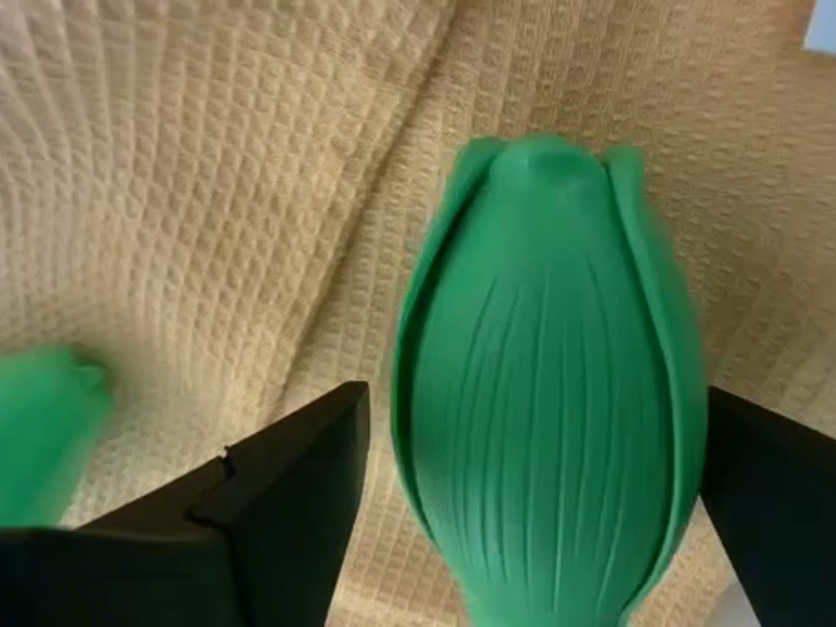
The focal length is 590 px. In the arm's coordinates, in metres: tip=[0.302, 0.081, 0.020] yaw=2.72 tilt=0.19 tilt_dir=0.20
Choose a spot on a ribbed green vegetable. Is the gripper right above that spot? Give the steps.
Ribbed green vegetable: pixel (543, 372)
Going straight down, the gripper lands at: (529, 407)
Offset right in the image ~ 0.004 m
Offset up in the image ~ 0.021 m
Image right, in the arm's axes = (cos(yaw), sin(yaw)) = (cos(2.72), sin(2.72)) = (-0.912, 0.409)
Image up, in the arm's axes = (-sin(yaw), cos(yaw)) = (-0.409, -0.912)
Move = offset right * image right + offset up * image up = 0.004 * (-0.912, 0.409) + 0.021 * (-0.409, -0.912) = (-0.012, -0.018) m
Target = tip + move = (0.302, 0.081) + (-0.012, -0.018) = (0.290, 0.063) m
Length of the move = sqrt((-0.012)**2 + (-0.018)**2) = 0.022 m
Lined up (within 0.02 m)? 0.022 >= 0.02, so no
